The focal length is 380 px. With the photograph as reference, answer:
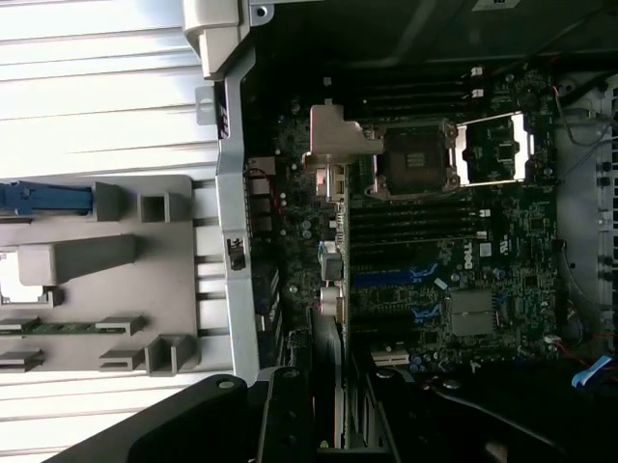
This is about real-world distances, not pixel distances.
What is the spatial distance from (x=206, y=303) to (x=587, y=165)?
16.91 inches

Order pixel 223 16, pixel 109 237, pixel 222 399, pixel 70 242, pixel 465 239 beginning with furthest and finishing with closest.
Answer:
1. pixel 465 239
2. pixel 109 237
3. pixel 70 242
4. pixel 223 16
5. pixel 222 399

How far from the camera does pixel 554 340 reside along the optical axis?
385 millimetres

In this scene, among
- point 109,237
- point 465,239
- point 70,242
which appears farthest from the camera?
point 465,239

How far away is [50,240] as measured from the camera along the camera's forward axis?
0.398m

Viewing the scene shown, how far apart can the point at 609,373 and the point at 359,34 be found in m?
0.348

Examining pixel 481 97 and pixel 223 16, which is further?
pixel 481 97

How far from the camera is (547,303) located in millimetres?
389

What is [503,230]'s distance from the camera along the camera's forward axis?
0.384 metres

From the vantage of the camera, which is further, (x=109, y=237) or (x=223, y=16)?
(x=109, y=237)

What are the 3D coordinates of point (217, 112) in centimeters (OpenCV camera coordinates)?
(-5.8, -8.0, 24.4)

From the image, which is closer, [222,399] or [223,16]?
[222,399]

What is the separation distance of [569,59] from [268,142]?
31.2 centimetres

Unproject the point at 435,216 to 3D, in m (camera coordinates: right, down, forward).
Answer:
(0.128, -0.020, 0.380)

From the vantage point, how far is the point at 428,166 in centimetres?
37.7

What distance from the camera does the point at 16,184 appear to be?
26.7 cm

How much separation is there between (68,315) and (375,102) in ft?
1.277

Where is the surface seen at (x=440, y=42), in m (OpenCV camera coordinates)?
(0.115, -0.168, 0.327)

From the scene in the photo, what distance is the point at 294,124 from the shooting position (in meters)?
0.376

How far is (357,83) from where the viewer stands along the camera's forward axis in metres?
0.370

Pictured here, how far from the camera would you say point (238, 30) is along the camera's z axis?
0.228 meters

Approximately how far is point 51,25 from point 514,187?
503mm

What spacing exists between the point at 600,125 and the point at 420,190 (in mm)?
201
